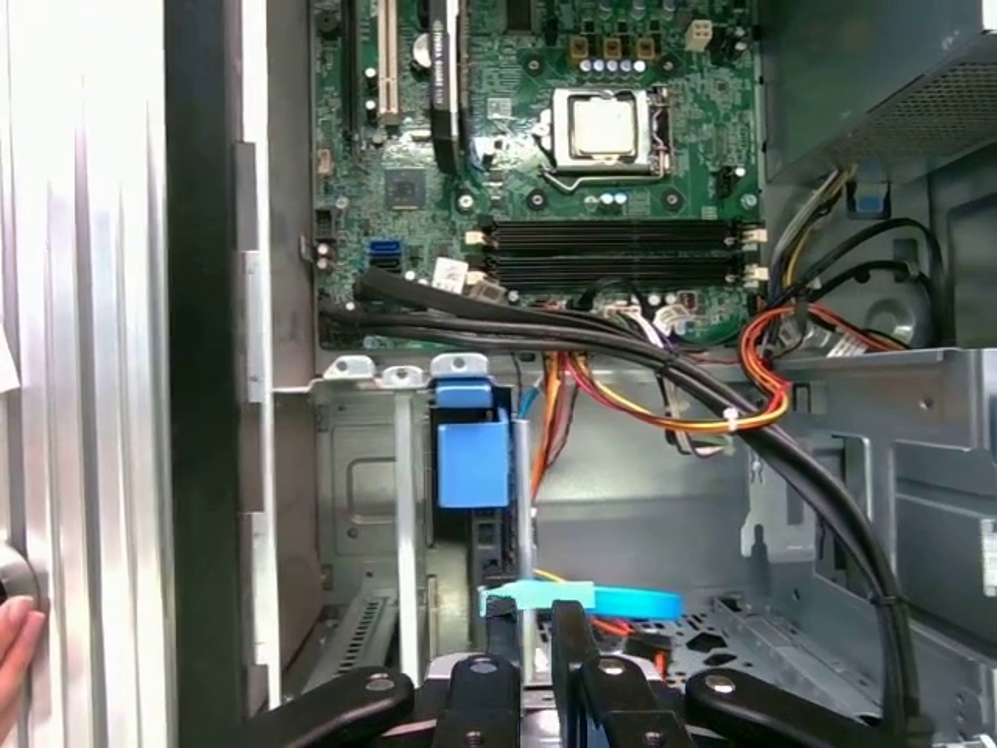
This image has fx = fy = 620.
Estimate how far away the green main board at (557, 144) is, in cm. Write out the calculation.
True size ≈ 24.3 cm
Edge pixels: (314, 152), (755, 139)
Apparent size = √((755 - 314)² + (152 - 139)²) = 441 px
Depth = focal length × true size / apparent size = 620 × 24.3 / 441 = 34.2 cm
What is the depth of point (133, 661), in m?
0.337
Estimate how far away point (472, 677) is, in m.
0.108
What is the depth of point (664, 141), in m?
0.338
